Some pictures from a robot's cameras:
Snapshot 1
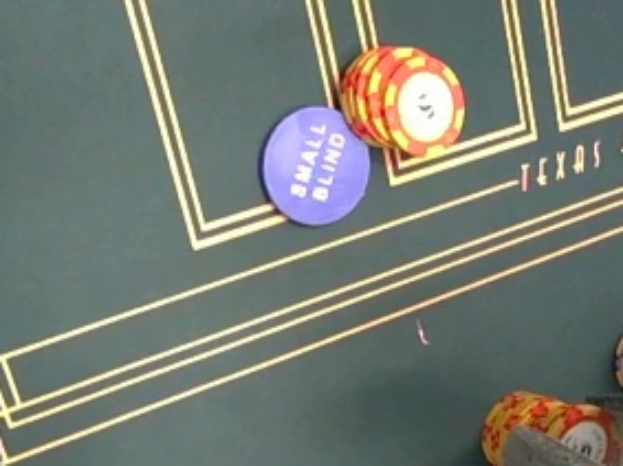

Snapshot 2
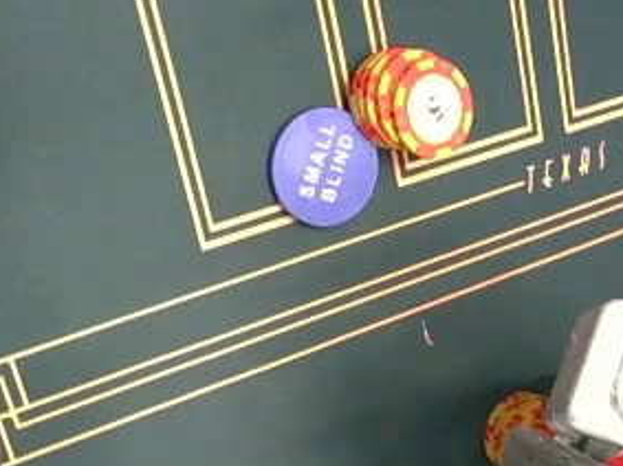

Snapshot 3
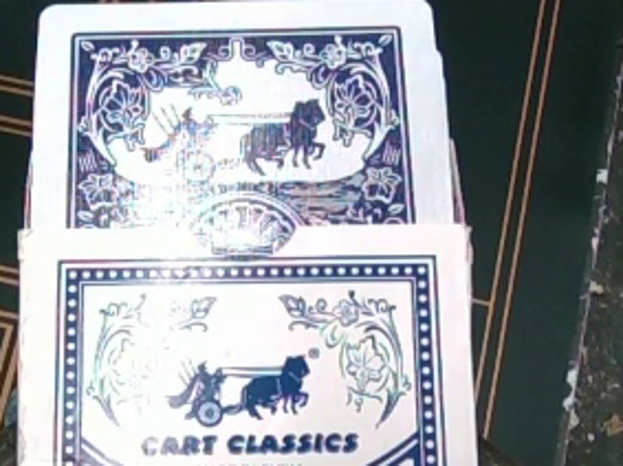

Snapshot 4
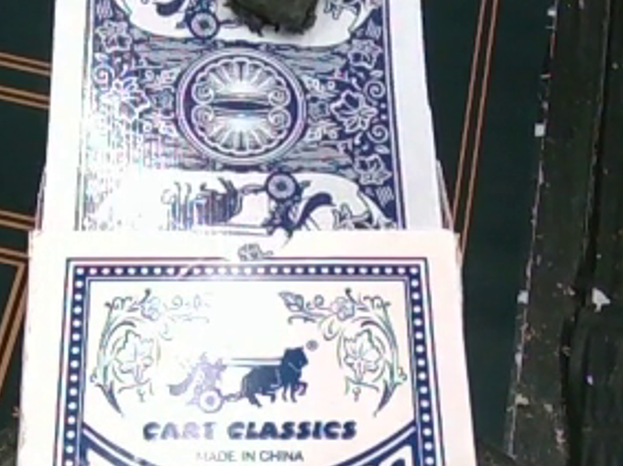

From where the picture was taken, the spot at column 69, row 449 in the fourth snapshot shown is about 11.5 cm away.
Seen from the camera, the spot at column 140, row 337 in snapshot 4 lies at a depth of 12.4 cm.
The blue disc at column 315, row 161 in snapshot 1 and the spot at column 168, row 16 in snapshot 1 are 8.0 cm apart.
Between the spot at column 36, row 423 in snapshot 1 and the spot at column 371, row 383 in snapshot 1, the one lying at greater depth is the spot at column 371, row 383 in snapshot 1.
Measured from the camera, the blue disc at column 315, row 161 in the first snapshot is 35.8 cm away.
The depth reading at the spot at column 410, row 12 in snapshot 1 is 37.5 cm.
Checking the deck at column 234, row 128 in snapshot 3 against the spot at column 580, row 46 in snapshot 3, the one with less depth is the deck at column 234, row 128 in snapshot 3.
